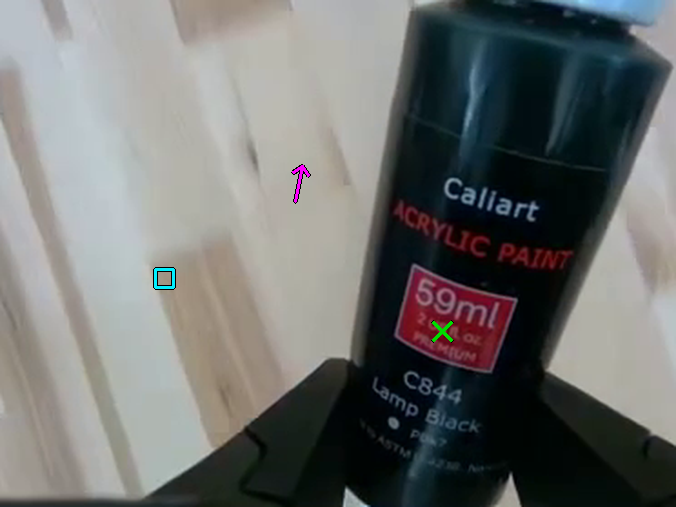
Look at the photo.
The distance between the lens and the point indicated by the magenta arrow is 22.9 centimeters.
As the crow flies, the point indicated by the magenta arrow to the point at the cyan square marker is 7.3 centimeters.
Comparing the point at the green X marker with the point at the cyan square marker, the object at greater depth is the point at the cyan square marker.
